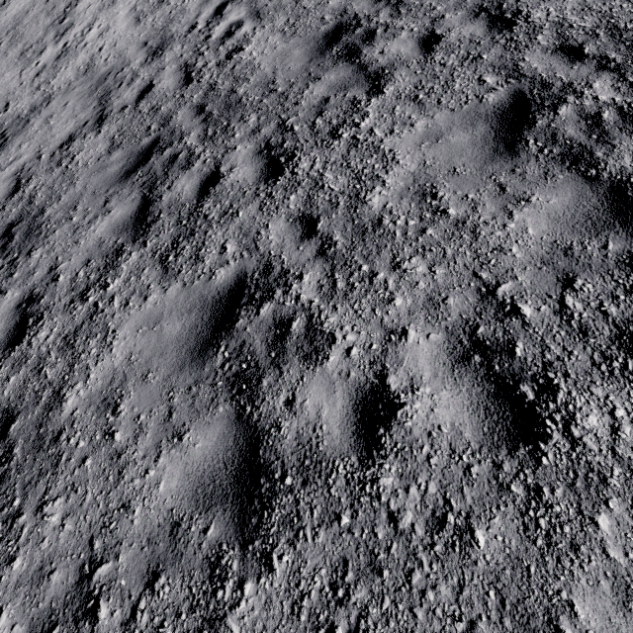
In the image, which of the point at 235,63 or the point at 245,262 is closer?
the point at 245,262

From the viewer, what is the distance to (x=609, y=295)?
2.58 m

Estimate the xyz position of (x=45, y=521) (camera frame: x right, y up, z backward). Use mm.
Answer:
(-2480, -1874, -2891)

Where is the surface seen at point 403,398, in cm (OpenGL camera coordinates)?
(71, -67, -261)

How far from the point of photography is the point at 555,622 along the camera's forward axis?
1.80 metres

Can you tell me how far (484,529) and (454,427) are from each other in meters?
0.65

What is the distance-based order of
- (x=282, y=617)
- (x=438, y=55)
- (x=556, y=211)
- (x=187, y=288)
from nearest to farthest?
(x=282, y=617) < (x=556, y=211) < (x=187, y=288) < (x=438, y=55)

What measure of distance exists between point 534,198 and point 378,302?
6.32 feet

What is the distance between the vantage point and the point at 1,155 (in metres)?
7.24

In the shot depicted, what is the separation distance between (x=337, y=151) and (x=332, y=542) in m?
4.39

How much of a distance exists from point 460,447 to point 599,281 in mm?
1847

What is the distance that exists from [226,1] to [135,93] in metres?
3.44

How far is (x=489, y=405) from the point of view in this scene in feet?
7.93

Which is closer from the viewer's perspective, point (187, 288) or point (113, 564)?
point (113, 564)

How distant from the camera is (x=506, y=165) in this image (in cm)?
350

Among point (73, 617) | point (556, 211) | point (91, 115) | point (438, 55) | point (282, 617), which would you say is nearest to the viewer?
point (282, 617)

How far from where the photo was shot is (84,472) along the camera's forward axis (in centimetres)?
303

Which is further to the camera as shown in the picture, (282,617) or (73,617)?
(73,617)

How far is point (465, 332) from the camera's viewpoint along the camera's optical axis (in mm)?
2732

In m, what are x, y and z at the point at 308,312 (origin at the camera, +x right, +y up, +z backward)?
(-0.09, 0.05, -3.25)

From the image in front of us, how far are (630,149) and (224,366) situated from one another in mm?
4659

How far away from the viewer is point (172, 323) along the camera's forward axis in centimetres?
364

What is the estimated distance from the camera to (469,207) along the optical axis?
3361mm
